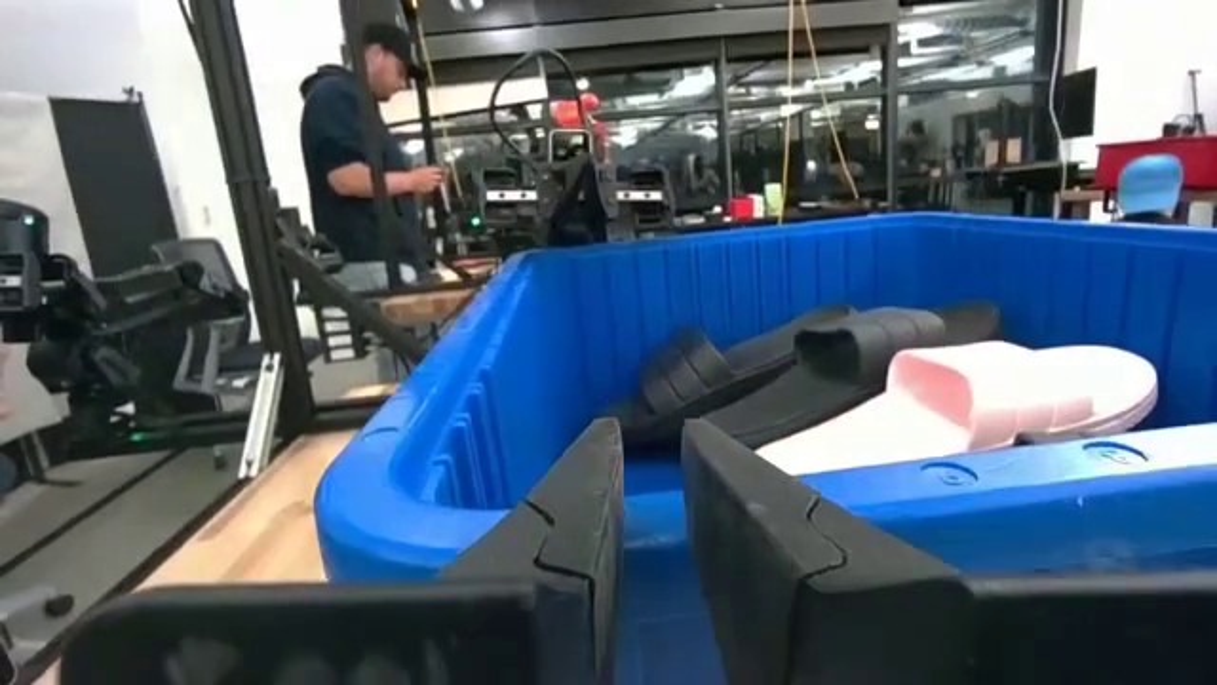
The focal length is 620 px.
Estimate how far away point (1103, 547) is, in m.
0.12
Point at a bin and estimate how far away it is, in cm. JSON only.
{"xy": [1100, 503], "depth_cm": 11.2}
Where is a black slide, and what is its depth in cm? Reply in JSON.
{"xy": [847, 349], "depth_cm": 47.5}
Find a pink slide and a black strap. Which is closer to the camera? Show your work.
Pink slide: pixel (982, 392), depth ≈ 36.2 cm
Black strap: pixel (687, 371), depth ≈ 56.9 cm
Compare the depths: 36.2 < 56.9
Answer: pink slide
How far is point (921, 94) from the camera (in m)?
5.20
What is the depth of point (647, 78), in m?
5.58
